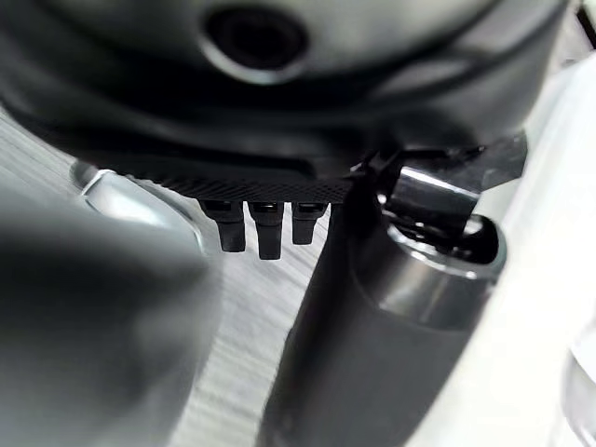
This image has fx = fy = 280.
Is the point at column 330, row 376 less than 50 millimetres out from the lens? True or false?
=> False
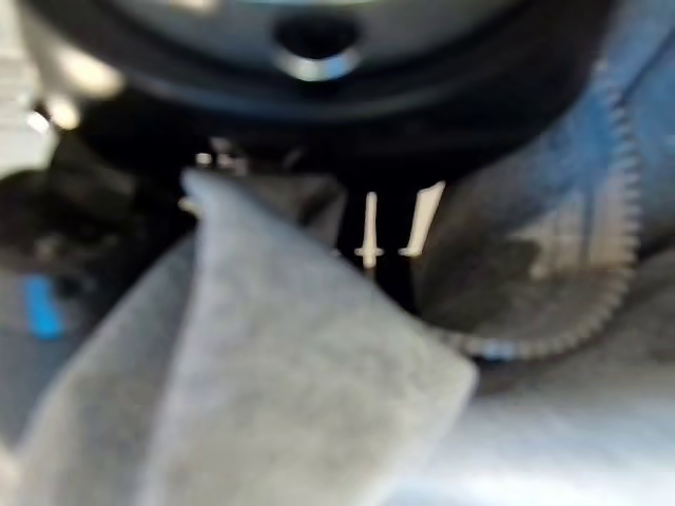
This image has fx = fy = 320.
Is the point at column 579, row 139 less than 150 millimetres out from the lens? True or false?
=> True
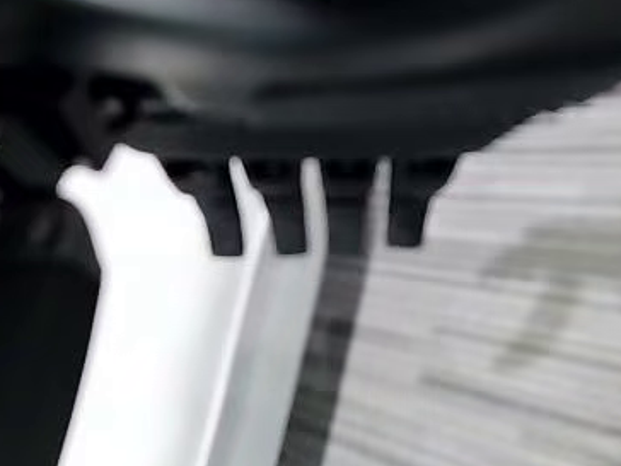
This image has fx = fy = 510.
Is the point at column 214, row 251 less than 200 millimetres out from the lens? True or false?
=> True
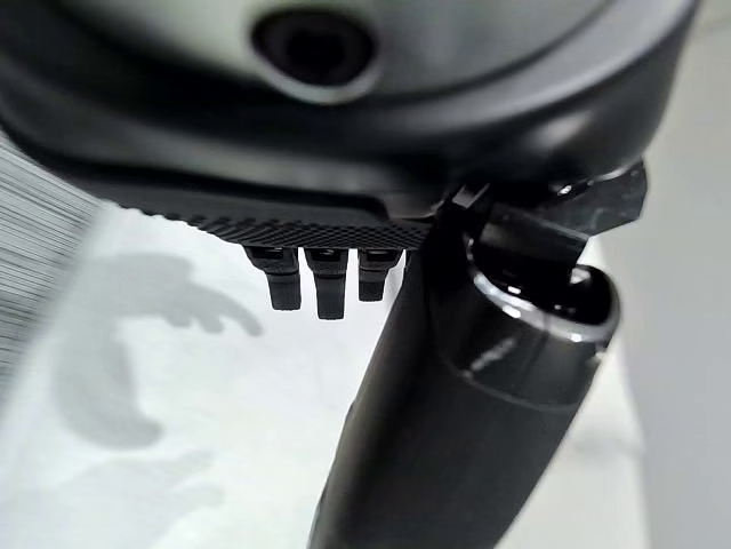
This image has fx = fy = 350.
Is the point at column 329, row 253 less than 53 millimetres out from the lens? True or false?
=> False
